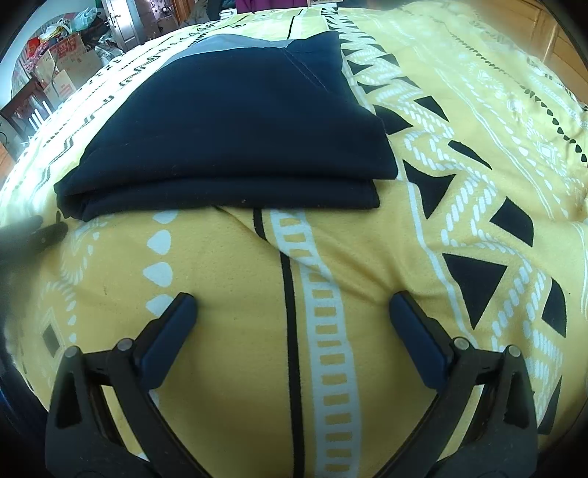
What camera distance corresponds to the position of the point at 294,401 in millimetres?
90

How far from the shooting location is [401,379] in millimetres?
92

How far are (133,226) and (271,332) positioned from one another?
0.381 feet

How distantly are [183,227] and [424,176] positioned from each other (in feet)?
0.55

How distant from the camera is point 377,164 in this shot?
12.3 centimetres

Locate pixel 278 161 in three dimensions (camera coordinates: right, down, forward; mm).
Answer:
(-6, -43, 120)

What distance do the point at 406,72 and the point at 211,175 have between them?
31.7 cm

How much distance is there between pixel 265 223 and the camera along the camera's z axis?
0.406 feet

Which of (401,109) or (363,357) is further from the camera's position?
(401,109)

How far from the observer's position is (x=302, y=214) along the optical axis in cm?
12.7

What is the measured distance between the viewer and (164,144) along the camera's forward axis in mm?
123

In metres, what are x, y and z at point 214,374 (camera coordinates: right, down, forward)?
(-0.039, 0.069, 0.096)

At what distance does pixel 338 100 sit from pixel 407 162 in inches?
2.77

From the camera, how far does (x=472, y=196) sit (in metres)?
0.12

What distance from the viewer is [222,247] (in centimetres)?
12.1

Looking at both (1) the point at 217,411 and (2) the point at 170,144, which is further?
(2) the point at 170,144

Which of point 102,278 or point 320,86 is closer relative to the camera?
point 102,278
